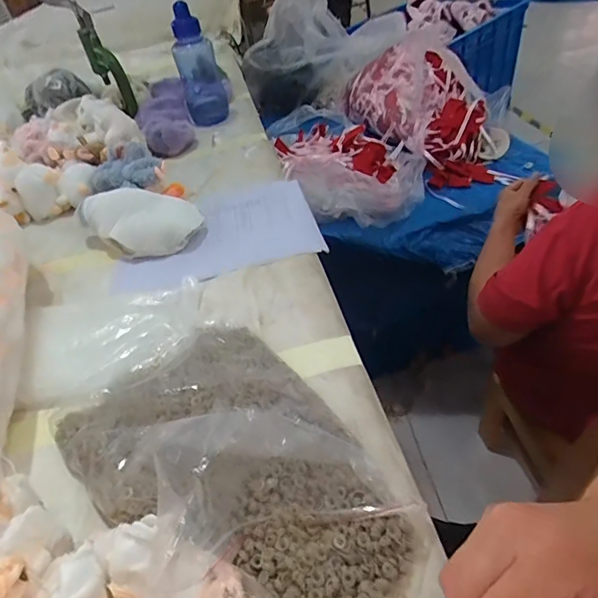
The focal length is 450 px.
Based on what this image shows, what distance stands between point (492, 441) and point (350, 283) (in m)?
0.49

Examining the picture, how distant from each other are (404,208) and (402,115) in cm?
31.9

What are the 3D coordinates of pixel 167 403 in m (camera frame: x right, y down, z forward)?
(-0.125, 0.099, 0.431)

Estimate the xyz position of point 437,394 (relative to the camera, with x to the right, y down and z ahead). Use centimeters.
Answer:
(38.7, 26.7, 125.5)

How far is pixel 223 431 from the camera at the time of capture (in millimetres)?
393

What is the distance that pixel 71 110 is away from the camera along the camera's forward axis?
3.260 ft

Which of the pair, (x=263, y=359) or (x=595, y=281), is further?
(x=595, y=281)

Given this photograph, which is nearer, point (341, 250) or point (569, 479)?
point (569, 479)

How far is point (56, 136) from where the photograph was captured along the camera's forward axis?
90.9 cm

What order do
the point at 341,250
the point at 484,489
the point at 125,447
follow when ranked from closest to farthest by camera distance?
the point at 125,447, the point at 341,250, the point at 484,489

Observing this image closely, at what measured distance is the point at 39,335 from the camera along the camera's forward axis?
0.55 metres

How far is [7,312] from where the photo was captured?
1.628ft

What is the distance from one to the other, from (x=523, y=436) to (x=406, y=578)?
72.3cm

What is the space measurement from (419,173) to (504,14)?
1.61 m

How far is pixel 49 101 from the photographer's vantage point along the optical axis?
1.05 metres

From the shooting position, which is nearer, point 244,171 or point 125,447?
point 125,447

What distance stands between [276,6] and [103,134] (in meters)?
0.73

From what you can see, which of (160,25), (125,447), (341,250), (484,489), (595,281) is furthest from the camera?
(160,25)

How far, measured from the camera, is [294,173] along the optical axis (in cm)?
103.7

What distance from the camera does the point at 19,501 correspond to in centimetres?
38.5

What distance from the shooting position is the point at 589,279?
0.55 metres

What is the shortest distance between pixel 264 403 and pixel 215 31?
1.48 meters

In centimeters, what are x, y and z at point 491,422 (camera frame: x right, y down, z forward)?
(43.6, 27.9, 101.3)
